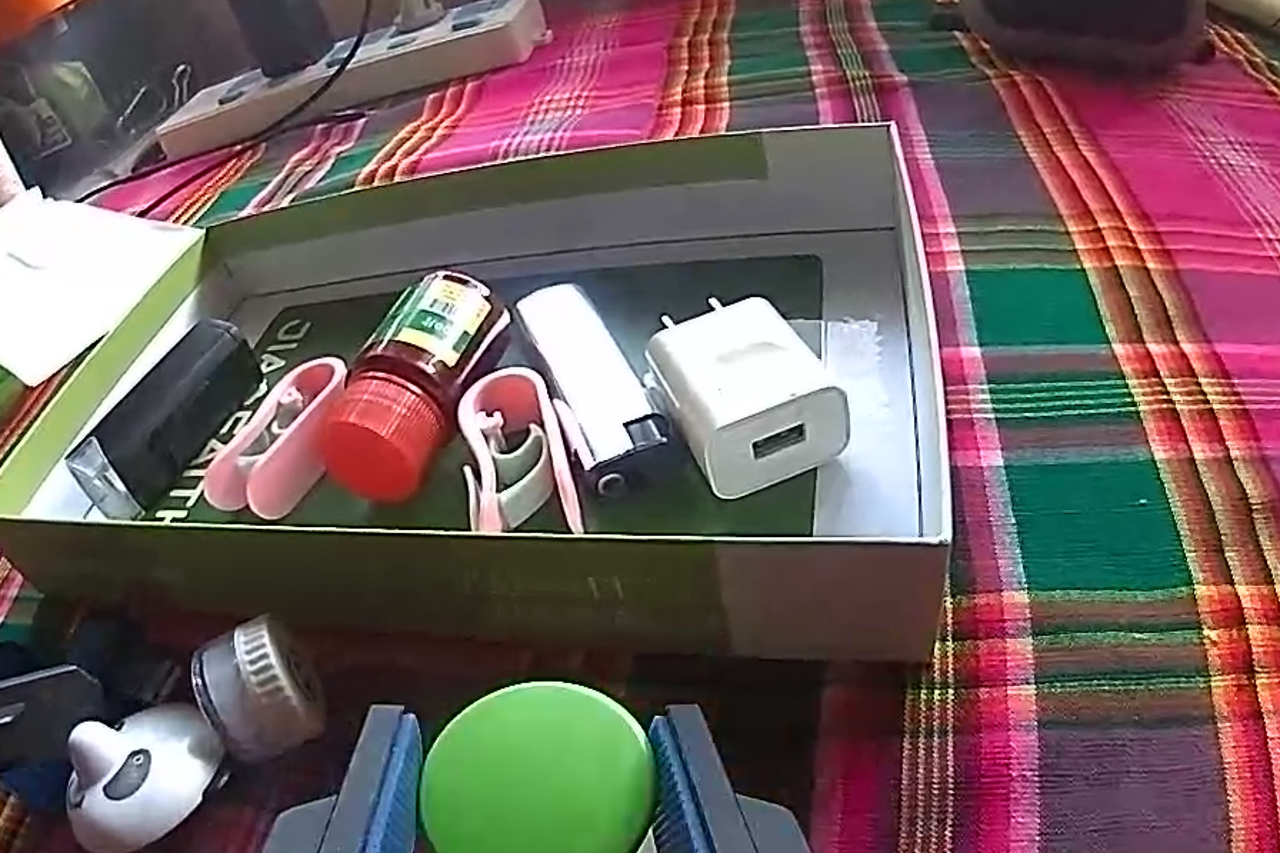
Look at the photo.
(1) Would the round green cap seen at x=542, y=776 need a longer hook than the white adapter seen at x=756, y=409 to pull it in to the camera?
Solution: no
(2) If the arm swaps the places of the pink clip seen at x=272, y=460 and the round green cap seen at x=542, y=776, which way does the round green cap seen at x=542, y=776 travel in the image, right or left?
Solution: left
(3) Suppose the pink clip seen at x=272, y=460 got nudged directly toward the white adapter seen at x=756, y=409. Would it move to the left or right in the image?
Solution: right
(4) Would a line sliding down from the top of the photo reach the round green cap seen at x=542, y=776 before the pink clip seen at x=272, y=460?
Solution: no
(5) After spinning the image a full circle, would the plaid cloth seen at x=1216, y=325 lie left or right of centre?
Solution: right
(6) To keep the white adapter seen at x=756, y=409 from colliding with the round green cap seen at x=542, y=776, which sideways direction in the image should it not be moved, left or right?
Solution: left
